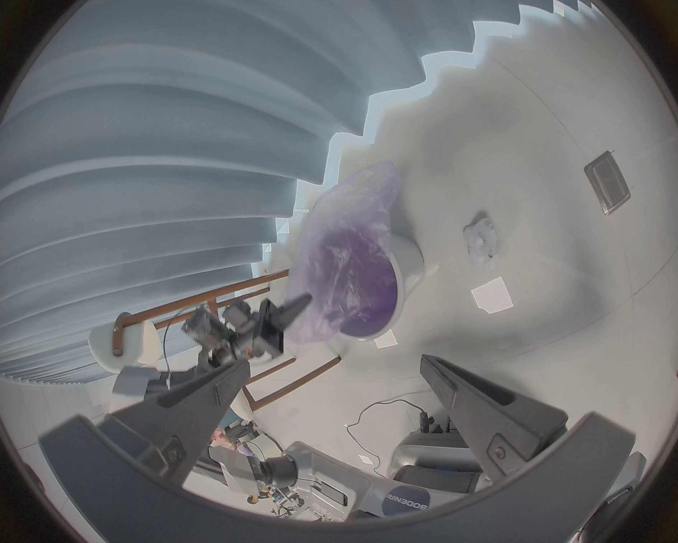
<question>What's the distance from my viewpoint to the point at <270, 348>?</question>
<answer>245 mm</answer>
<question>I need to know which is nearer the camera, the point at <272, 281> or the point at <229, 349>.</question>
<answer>The point at <229, 349></answer>
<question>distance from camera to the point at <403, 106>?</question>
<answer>404 mm</answer>
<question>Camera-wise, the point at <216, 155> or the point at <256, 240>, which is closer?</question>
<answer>The point at <216, 155></answer>
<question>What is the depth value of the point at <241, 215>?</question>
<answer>546 mm</answer>
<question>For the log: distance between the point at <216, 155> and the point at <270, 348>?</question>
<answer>400 mm</answer>
